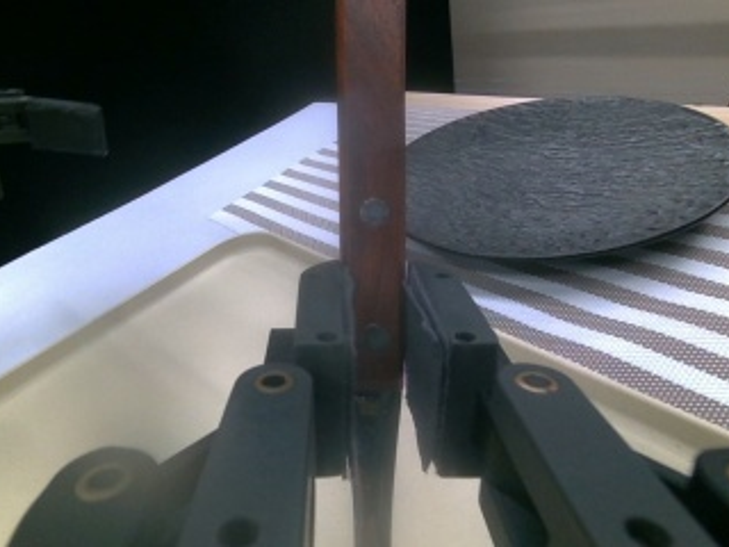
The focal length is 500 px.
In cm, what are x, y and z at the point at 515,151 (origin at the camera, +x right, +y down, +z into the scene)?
(10.9, -8.8, 36.6)

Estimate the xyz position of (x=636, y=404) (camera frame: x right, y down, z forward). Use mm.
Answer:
(96, 47, 182)

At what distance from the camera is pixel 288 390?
0.064 meters

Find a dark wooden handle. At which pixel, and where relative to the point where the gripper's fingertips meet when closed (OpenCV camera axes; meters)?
(372, 172), offset (0.001, -0.025, -0.022)

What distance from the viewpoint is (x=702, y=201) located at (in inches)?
9.92

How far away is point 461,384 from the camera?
7.3 cm

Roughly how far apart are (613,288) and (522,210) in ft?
0.254

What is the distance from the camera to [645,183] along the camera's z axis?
0.292 meters

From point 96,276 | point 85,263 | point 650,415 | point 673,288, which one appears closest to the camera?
point 650,415

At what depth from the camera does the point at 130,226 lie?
43.9cm

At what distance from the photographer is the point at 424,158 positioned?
372 millimetres

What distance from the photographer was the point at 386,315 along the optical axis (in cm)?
8.9

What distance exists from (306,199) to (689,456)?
0.992ft

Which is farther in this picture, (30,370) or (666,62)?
(666,62)

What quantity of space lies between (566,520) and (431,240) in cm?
23.1

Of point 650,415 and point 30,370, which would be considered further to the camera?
point 30,370

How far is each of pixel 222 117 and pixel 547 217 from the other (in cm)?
72.9

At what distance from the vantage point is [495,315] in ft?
0.812
